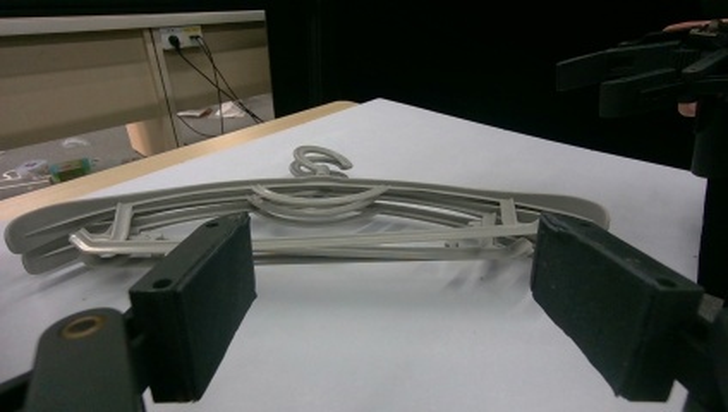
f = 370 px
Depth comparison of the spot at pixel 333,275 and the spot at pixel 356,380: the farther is the spot at pixel 333,275.
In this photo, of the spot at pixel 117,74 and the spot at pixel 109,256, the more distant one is the spot at pixel 117,74.
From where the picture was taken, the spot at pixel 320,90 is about 149.0 cm away.
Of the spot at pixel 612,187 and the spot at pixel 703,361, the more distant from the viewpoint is the spot at pixel 612,187.
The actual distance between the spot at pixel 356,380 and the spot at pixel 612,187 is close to 38.4 cm.
